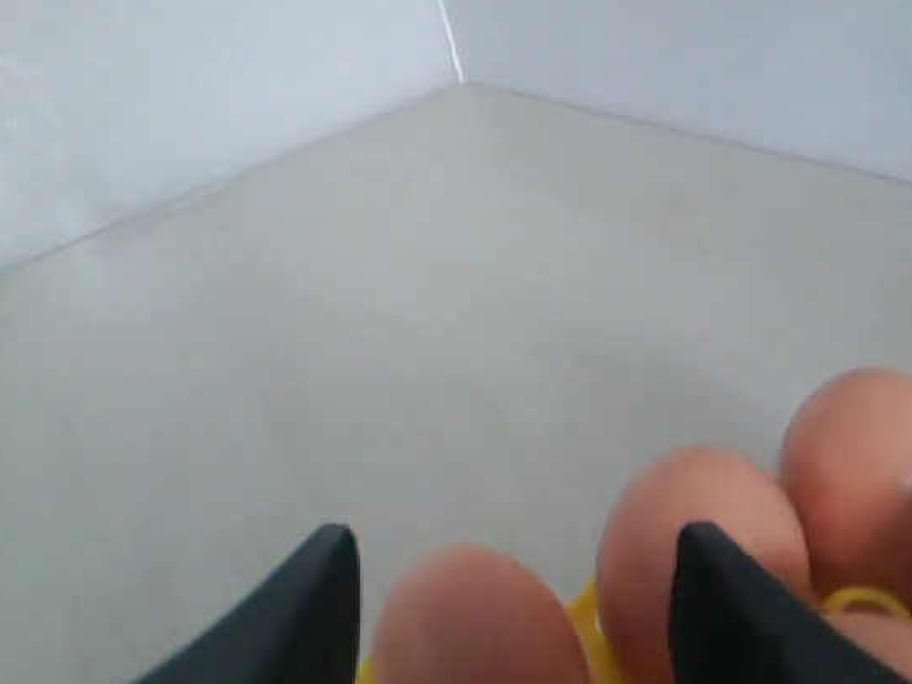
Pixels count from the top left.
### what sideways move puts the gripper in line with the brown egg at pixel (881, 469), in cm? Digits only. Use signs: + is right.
+7.3

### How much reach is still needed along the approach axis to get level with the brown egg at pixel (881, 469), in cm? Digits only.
4.5

